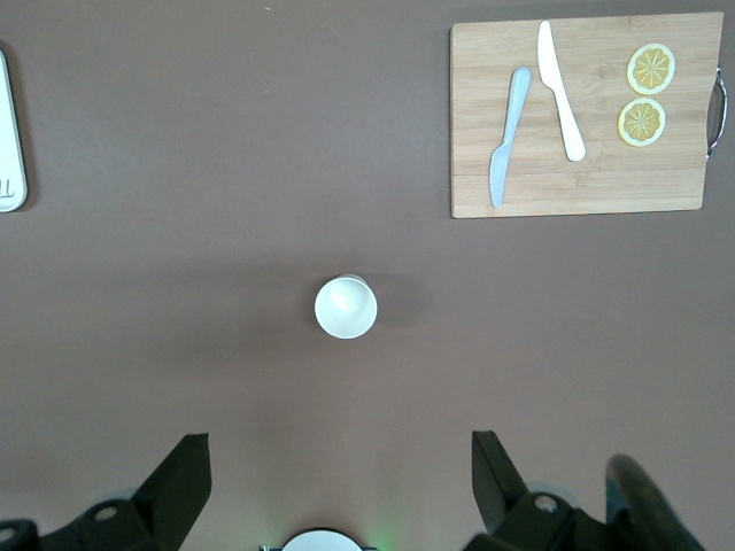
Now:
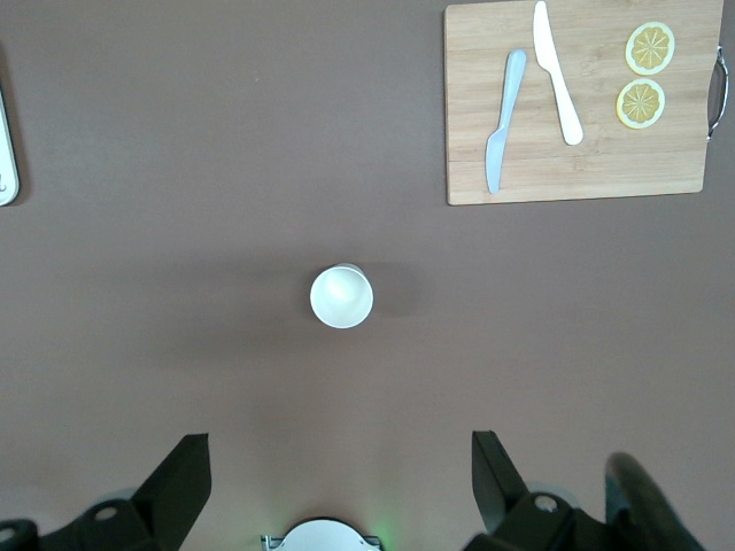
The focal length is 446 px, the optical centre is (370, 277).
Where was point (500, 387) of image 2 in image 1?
[500, 399]
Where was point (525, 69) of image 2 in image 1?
[529, 87]
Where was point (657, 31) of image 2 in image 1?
[658, 52]
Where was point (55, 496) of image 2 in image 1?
[52, 503]
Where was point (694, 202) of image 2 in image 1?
[693, 219]
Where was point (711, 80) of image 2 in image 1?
[710, 101]
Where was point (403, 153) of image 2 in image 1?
[408, 166]
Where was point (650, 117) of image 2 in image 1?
[651, 136]
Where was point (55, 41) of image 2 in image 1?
[68, 51]
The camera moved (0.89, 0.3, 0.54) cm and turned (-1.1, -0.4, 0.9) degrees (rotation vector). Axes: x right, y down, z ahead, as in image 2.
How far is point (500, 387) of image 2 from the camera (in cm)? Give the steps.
Same point in image 1: (500, 399)
Lens distortion: small
Without the rotation = (500, 399) rotated by (1.1, 0.4, -0.9) degrees = (505, 388)
Shift in x = 505 - 500 = 5 px, too small to triangulate
Depth by eye ~ 64.7 cm
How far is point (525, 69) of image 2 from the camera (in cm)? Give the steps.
Same point in image 1: (529, 87)
Lens distortion: small
Without the rotation = (529, 87) rotated by (1.1, 0.4, -0.9) degrees = (531, 74)
Shift in x = 531 - 525 = 6 px, too small to triangulate
Depth by eye ~ 54.7 cm
